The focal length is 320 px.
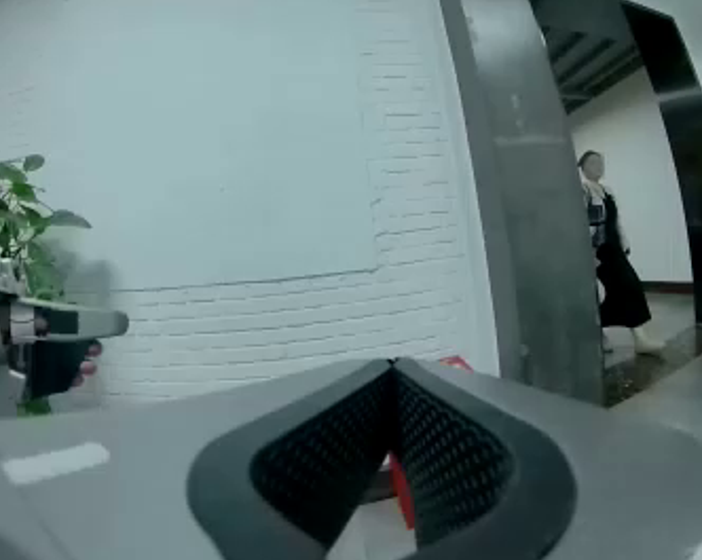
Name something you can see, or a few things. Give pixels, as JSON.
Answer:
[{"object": "person", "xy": [612, 237]}, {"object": "red box", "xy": [400, 487]}]

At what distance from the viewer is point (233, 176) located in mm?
1199

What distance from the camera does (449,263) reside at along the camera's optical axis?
1.27m

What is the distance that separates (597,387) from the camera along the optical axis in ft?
3.60

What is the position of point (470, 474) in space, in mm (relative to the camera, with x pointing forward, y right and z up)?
(76, 29, -51)

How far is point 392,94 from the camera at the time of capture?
1.20 m

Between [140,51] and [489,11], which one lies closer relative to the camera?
[489,11]

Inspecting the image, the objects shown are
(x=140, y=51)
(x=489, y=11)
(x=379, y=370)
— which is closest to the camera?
(x=379, y=370)

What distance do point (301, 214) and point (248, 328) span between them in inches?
19.12

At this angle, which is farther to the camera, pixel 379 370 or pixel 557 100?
pixel 557 100

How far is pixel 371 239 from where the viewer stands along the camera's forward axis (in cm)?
124.5

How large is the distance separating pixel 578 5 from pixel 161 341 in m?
3.22

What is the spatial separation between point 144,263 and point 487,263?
1.37m

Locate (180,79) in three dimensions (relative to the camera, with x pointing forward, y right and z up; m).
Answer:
(1.148, -0.774, 0.827)

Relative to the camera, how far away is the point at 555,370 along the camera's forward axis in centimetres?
108.9

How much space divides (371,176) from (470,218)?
449 millimetres

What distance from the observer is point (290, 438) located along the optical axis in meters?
0.08

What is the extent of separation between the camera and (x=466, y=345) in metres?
1.30
